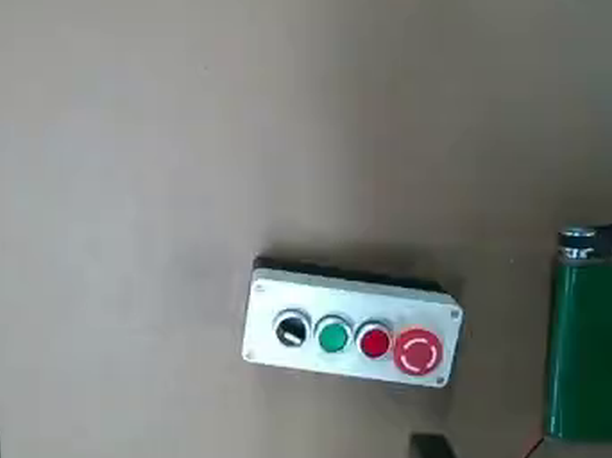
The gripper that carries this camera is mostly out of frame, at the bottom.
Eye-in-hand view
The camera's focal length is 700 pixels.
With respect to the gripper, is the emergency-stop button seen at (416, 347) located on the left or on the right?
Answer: Right.
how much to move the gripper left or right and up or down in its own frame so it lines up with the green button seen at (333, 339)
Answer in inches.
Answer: 2.8in right / 3.7in down.
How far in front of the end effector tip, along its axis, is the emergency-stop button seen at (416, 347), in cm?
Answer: 37.8cm.
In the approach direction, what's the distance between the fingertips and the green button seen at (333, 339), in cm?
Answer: 38.6cm.
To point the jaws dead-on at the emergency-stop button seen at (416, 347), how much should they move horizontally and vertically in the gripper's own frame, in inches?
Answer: 5.3in right / 3.9in down.
